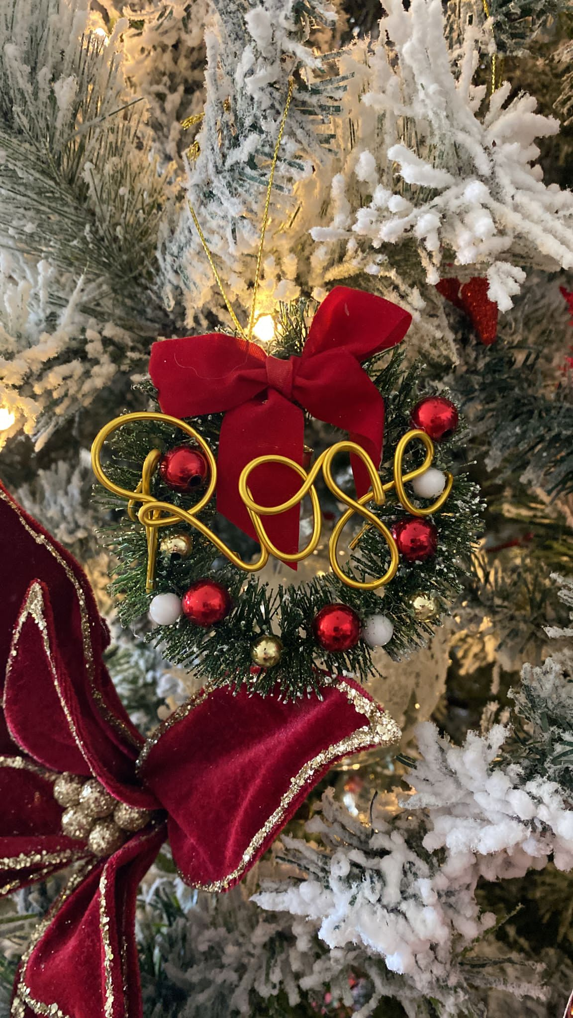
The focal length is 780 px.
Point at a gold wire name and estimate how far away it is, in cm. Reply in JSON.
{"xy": [324, 463], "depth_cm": 18.5}
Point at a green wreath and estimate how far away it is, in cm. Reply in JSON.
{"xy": [282, 595], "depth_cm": 20.4}
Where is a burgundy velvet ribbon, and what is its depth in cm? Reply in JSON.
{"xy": [281, 398], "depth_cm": 19.5}
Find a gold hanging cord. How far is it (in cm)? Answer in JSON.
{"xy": [262, 228], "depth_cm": 21.2}
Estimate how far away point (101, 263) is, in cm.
24.1
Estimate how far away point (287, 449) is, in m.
0.19
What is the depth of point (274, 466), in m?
0.19
